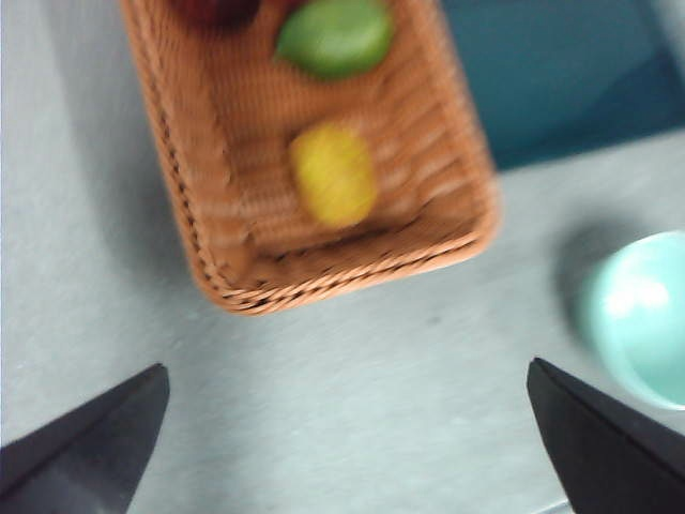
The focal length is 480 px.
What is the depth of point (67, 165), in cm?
33.4
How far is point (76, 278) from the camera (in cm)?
32.4
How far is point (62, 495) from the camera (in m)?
0.084
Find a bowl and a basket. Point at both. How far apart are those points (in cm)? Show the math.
Bowl: pixel (642, 319), depth ≈ 38.9 cm
Basket: pixel (254, 171), depth ≈ 34.7 cm
Gap in the image plane ≈ 32.1 cm
Depth gap = 38.9 − 34.7 = 4.2 cm
Distance = √(gap in the image plane² + depth gap²) = √(32.1² + 4.2²) = 32.4 cm
